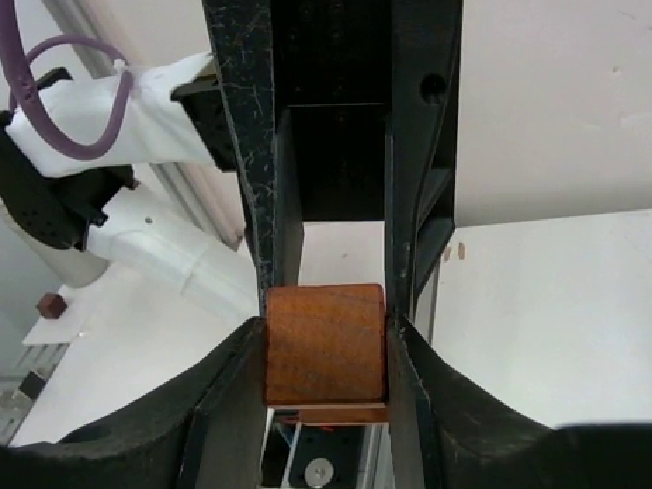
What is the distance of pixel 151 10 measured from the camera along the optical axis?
0.64m

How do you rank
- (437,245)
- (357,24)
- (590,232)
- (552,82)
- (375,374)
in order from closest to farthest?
(375,374), (357,24), (437,245), (552,82), (590,232)

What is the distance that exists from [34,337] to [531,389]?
27.84 inches

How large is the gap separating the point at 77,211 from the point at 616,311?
1.729ft

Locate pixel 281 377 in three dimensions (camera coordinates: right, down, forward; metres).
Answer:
(-0.011, 0.033, 0.137)

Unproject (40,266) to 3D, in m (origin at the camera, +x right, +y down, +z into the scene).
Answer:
(-0.562, 0.043, 1.109)

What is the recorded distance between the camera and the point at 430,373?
0.321 ft

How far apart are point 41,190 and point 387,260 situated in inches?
14.67

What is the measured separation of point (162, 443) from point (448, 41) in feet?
0.47

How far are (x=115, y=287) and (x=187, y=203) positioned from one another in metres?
0.20

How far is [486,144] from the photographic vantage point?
0.67m

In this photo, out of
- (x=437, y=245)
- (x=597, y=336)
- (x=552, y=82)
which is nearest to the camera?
(x=437, y=245)

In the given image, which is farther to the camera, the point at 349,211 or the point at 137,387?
the point at 137,387

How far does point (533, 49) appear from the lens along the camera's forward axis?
1.902ft

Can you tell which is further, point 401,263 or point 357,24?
point 357,24

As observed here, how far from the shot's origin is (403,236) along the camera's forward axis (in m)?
0.17

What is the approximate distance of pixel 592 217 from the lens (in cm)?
66.9

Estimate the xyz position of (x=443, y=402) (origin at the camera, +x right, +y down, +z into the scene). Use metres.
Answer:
(0.018, 0.024, 0.084)

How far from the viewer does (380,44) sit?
0.615 ft

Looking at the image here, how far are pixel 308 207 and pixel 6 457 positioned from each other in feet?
0.62

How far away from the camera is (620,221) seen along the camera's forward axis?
649mm

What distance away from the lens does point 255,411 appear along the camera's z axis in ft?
0.38

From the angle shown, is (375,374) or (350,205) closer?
(375,374)
